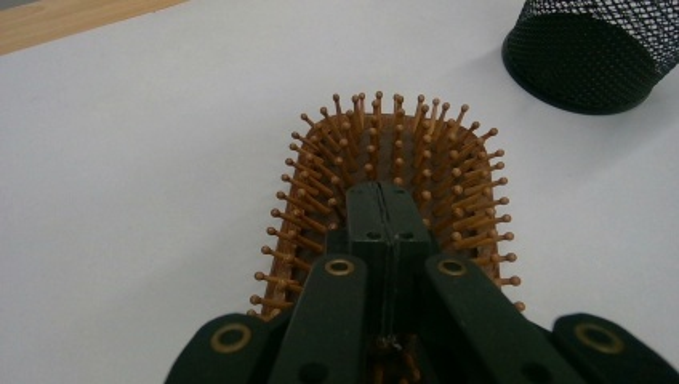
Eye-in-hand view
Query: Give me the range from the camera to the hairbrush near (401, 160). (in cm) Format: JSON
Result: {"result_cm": 12.7}
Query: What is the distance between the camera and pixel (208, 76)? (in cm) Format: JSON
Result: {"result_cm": 20.1}
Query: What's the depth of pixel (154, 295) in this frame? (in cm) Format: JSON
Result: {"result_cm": 13.7}
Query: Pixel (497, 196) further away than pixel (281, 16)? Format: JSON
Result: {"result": false}
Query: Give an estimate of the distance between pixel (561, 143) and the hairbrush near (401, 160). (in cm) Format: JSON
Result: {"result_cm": 10.4}
